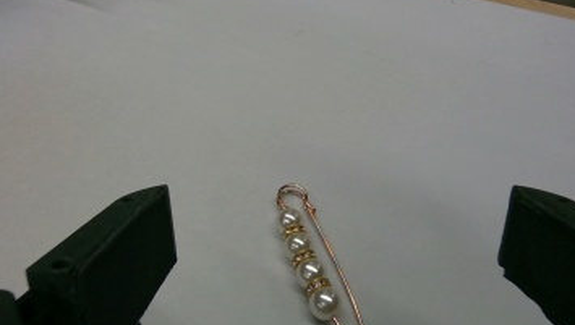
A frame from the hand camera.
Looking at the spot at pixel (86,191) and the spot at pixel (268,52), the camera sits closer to the spot at pixel (86,191).
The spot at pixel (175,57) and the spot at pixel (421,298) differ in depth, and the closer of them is the spot at pixel (421,298).
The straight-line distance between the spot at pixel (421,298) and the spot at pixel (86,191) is 6.1 inches.
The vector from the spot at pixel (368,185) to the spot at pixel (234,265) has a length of 3.0 inches.
